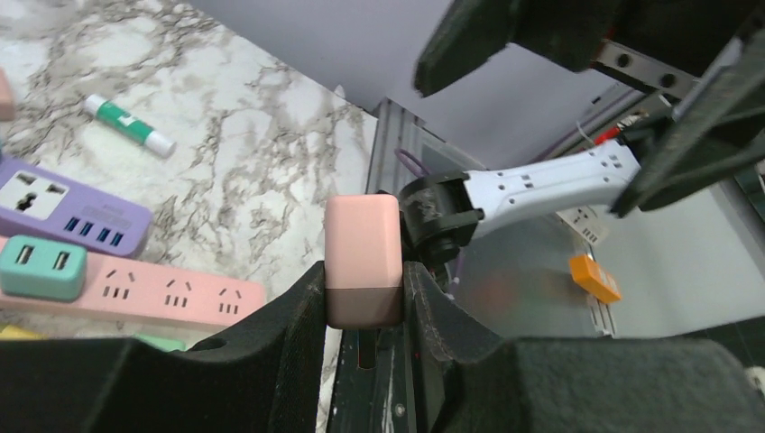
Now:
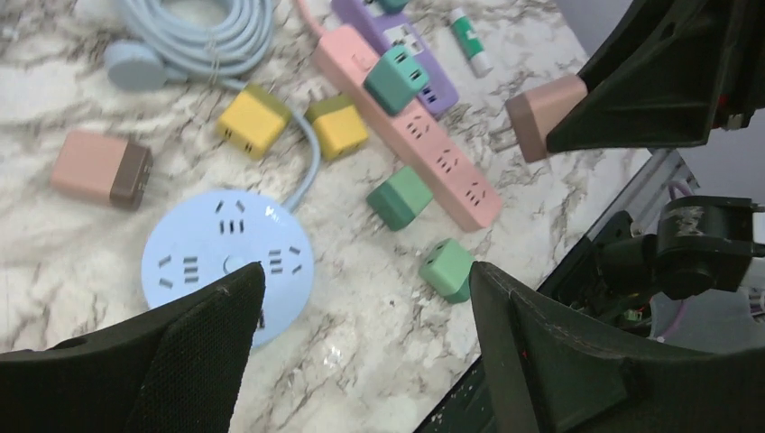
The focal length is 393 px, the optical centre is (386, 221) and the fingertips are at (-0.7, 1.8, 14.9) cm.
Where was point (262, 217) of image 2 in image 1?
out of view
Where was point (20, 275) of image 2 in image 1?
out of view
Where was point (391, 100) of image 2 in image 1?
[55, 294]
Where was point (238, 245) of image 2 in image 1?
out of view
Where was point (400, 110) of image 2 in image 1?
[77, 294]
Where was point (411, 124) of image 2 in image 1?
[108, 288]
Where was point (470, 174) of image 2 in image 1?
[213, 284]
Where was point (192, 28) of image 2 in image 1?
out of view
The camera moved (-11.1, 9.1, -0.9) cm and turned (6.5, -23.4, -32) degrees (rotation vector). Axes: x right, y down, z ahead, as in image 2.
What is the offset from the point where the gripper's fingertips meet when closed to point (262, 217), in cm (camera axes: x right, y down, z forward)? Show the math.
Same point in image 1: out of view, so can't triangulate
Depth by eye ≈ 27.3 cm
Right of the camera = (x − centre x) × depth / focal length = (262 − 386) × 27.3 / 393 = -8.6 cm
Down from the camera = (y − centre y) × depth / focal length = (217 − 221) × 27.3 / 393 = -0.3 cm
Offset = (right, down, depth) − fingertips = (-8.6, -0.3, 27.3) − (-0.7, 1.8, 14.9) = (-7.9, -2.1, 12.4) cm
Would the fingertips close on that exact spot? no
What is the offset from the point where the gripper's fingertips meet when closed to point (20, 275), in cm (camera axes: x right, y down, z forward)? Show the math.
Same point in image 1: out of view, so can't triangulate
Depth by eye ≈ 22.8 cm
Right of the camera ≈ -21.5 cm
Down from the camera ≈ 3.2 cm
Offset = (right, down, depth) − fingertips = (-21.5, 3.2, 22.8) − (-0.7, 1.8, 14.9) = (-20.8, 1.4, 7.9) cm
Would the fingertips close on that exact spot? no
